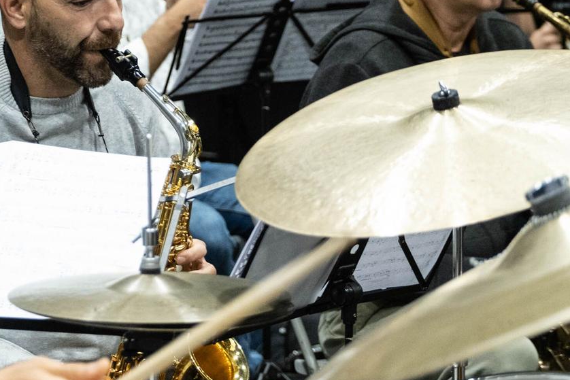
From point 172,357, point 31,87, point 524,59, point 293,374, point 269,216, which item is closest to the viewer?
point 172,357

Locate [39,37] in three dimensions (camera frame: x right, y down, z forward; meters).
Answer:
(-0.56, -0.35, 3.19)

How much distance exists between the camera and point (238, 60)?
15.8ft

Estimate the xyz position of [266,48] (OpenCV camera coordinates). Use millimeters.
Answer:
(-64, -481, 4841)

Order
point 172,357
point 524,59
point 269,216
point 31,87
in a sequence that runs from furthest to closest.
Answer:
point 31,87 → point 524,59 → point 269,216 → point 172,357

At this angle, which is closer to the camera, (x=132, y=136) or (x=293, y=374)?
(x=132, y=136)

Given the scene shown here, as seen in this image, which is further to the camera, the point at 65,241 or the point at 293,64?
the point at 293,64

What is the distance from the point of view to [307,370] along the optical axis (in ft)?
13.8

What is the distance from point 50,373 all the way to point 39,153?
0.91 m

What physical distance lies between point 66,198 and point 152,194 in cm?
15

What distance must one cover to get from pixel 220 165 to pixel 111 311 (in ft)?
9.31

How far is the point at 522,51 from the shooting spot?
2.51 meters

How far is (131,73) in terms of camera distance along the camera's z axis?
10.0 ft

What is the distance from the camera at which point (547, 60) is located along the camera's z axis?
96.7 inches

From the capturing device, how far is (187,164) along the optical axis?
2.86 meters

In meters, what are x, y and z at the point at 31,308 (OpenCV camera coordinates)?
(-0.37, 0.17, 2.07)

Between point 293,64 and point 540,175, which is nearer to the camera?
point 540,175

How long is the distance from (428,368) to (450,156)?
0.75m

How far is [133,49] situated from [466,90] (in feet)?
7.87

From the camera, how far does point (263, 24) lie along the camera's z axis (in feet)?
15.5

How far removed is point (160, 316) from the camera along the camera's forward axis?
6.75 ft

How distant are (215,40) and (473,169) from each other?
2554 mm

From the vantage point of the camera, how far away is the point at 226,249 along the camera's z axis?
4.46m
